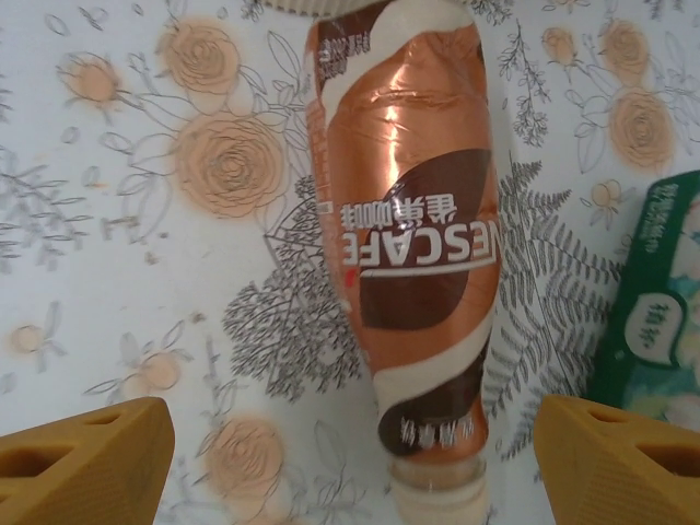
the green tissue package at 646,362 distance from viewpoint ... 15.9 cm.
